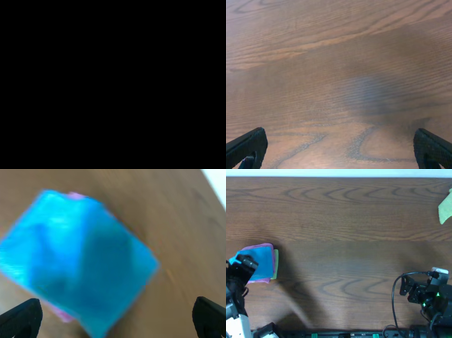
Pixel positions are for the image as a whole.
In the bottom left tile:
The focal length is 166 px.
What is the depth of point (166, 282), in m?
0.35
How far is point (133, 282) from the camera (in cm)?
20.2
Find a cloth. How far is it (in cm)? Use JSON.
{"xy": [78, 257], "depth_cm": 17.8}
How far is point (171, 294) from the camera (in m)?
0.36
